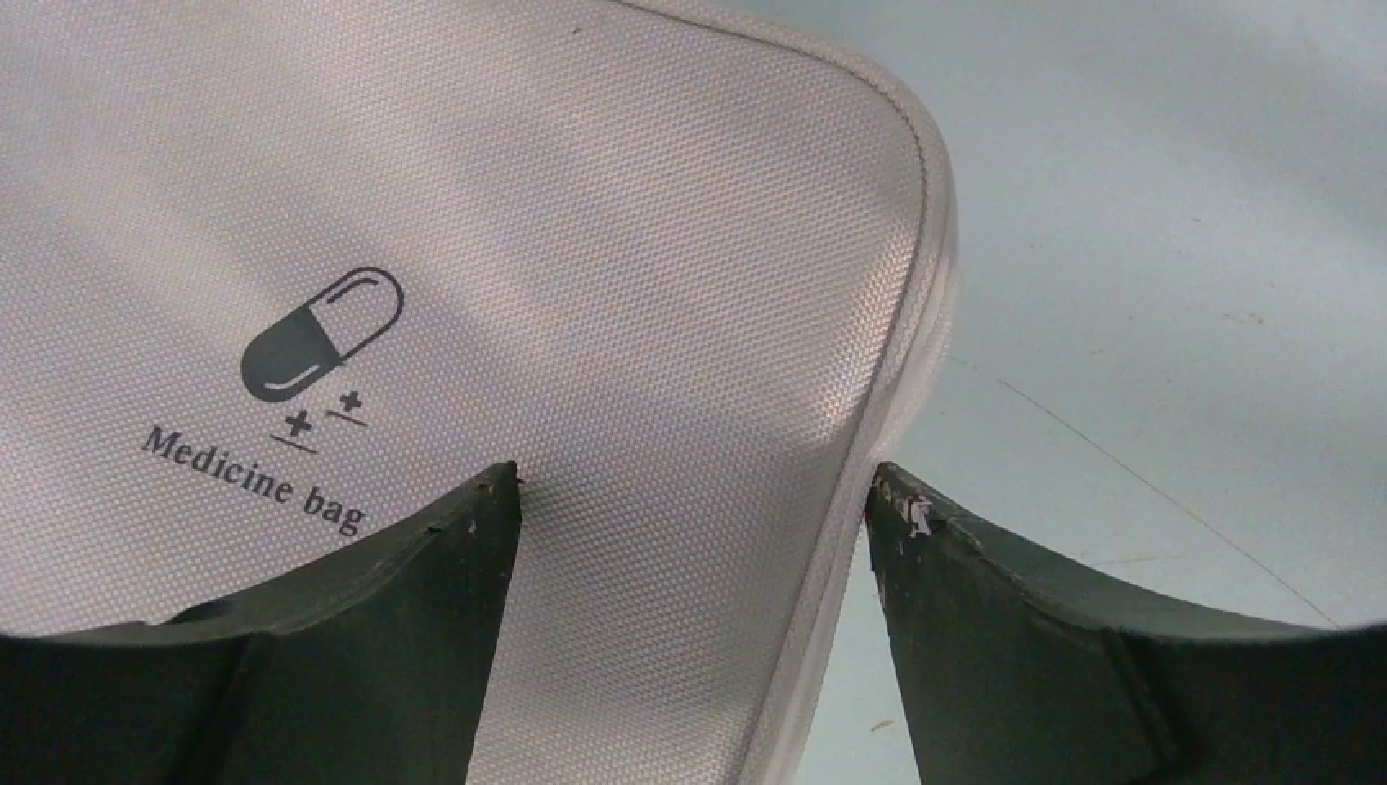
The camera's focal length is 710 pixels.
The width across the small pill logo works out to 1.6 centimetres.
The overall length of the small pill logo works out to 4.0 centimetres.
